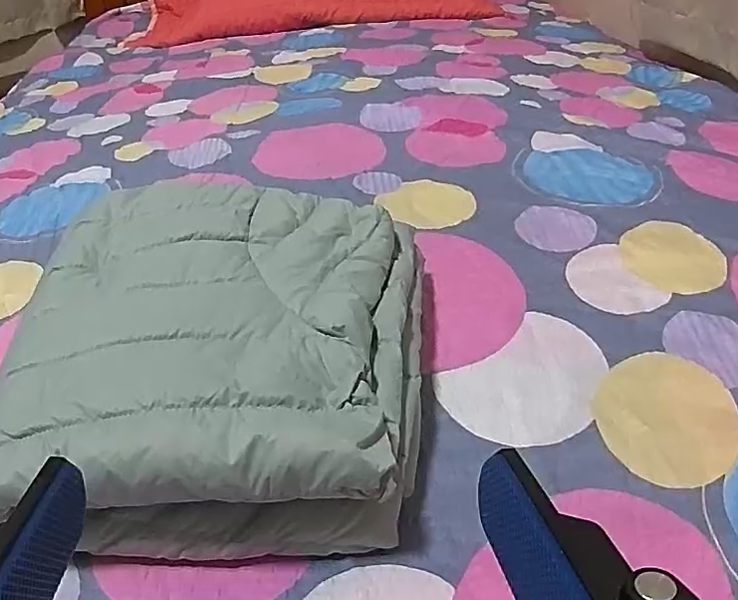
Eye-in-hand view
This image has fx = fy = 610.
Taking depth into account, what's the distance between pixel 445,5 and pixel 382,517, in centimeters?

141.1 cm

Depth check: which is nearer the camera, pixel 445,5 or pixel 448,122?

pixel 448,122

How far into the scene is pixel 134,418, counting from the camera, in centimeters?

24.6 cm

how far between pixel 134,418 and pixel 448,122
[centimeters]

59.5 cm

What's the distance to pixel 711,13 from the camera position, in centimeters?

83.0 cm

